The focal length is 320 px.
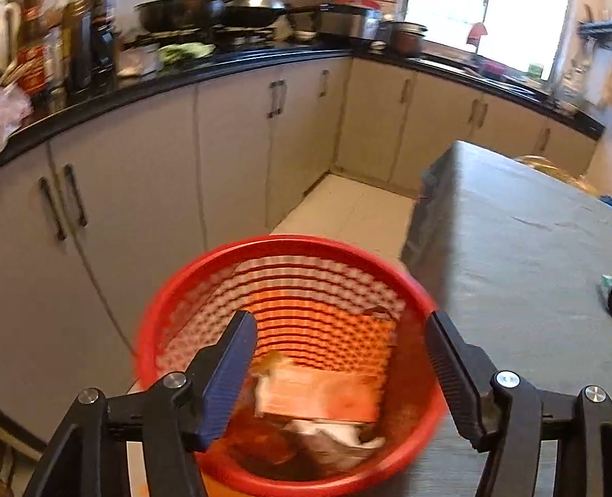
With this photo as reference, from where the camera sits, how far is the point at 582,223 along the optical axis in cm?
38.2

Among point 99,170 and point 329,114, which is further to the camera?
point 329,114

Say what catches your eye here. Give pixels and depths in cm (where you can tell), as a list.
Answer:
- round red plastic mesh basket (292,355)
- grey cloth-covered table (526,251): 30.0 cm
- orange cardboard box (323,394): 25.5 cm

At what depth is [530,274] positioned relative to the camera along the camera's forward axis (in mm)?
271

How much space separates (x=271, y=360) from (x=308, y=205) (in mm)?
1398

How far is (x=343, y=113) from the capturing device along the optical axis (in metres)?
1.672

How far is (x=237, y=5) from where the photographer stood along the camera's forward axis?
3.075 ft

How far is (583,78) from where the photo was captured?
116.0cm

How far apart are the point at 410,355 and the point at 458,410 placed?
0.510 ft

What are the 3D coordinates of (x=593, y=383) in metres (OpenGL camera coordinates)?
(0.234, -0.120, -0.167)

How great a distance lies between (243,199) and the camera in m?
1.096

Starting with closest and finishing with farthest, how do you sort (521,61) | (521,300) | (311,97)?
(521,300), (311,97), (521,61)

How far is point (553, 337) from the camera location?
0.677 ft

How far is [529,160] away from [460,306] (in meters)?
1.032

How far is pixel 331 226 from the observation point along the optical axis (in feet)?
5.018

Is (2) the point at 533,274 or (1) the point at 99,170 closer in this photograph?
(2) the point at 533,274

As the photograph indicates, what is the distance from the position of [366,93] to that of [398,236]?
789mm

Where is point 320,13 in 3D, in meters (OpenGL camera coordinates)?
(0.040, 1.269, -1.389)
